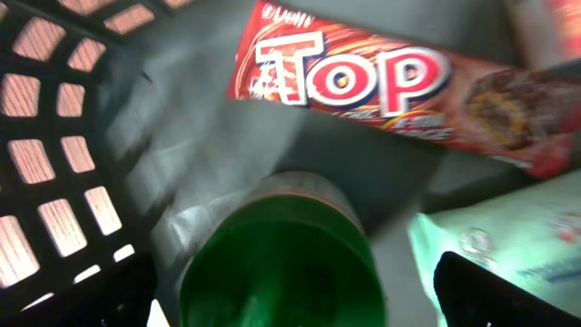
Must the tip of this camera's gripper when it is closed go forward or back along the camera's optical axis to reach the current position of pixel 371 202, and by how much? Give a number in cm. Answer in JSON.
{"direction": "forward", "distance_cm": 7.1}

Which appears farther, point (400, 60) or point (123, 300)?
point (400, 60)

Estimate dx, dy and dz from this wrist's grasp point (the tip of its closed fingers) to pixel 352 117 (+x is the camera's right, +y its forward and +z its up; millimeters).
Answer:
(31, 51, 57)

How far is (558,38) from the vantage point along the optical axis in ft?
0.408

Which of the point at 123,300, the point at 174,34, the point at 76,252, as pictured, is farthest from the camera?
the point at 174,34

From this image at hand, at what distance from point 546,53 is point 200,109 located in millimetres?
172

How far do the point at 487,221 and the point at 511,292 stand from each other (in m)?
0.088

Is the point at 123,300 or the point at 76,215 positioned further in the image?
the point at 76,215

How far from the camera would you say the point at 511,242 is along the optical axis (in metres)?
0.140

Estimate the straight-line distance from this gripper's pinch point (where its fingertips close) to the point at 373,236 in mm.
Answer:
88

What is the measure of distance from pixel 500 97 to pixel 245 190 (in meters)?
0.138

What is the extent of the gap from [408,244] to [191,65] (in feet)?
0.521

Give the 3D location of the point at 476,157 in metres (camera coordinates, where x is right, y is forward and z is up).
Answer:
(0.098, 0.156, 0.003)

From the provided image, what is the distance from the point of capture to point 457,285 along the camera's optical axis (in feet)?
0.273

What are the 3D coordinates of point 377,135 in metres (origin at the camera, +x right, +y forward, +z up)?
(0.046, 0.160, 0.015)

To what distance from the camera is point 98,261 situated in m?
0.142

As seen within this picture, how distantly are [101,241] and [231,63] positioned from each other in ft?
0.376

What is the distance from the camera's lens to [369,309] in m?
0.082

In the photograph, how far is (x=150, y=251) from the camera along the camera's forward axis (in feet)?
0.576

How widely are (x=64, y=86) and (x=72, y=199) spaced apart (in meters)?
0.055

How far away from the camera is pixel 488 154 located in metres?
0.146

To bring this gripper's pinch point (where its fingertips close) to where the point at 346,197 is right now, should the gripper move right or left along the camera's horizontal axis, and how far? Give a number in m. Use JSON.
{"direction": "right", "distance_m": 0.031}

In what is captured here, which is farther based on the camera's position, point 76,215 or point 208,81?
point 208,81

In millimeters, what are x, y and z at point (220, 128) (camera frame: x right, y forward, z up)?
(-41, 169, 20)

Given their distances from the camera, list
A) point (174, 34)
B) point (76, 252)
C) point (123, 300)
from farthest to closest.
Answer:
1. point (174, 34)
2. point (76, 252)
3. point (123, 300)

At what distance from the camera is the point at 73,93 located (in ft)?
0.487

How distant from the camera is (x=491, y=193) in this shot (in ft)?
0.518
